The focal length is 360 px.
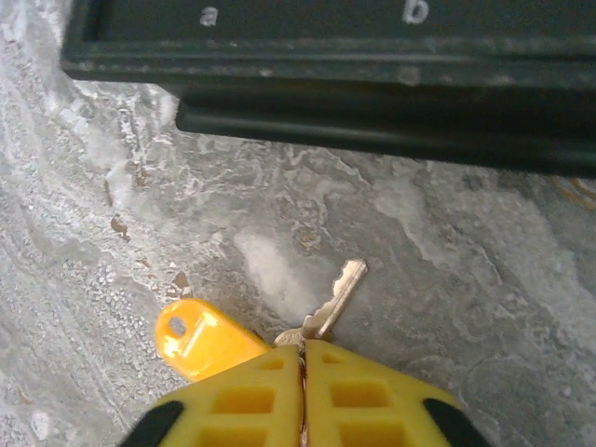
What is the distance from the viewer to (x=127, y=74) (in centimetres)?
7.8

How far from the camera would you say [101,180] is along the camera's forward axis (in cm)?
13.6

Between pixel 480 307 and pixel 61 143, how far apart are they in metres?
0.161

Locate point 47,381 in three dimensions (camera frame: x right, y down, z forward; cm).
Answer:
(-9.6, 6.0, 13.8)

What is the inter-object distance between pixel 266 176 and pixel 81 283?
0.085 m

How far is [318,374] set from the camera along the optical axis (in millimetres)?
73

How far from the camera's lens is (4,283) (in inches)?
6.02

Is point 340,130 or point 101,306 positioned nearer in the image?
point 340,130

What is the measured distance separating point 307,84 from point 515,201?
2.22 inches

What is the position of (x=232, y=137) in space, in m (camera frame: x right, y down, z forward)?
(-0.021, -0.027, 0.115)

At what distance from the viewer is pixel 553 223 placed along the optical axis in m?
0.081

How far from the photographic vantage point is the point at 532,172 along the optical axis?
3.25 inches

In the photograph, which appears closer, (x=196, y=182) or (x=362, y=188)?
(x=362, y=188)

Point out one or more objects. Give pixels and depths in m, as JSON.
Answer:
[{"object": "key", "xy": [337, 296], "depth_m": 0.098}, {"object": "yellow tag", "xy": [196, 337], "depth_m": 0.105}]

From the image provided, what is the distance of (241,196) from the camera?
0.367ft

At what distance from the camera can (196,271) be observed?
0.380 feet

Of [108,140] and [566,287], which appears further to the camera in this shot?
[108,140]

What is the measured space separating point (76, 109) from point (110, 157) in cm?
3.0
